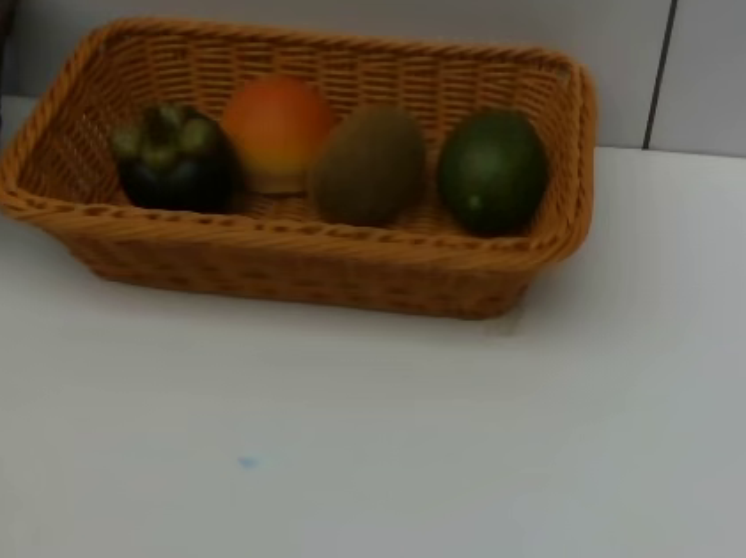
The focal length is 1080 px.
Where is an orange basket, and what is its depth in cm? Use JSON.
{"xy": [275, 252], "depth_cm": 52.1}
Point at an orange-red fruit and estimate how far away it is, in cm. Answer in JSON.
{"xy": [279, 121], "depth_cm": 60.5}
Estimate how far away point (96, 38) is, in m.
0.63
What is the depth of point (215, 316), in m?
0.57
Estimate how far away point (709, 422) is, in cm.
53.0
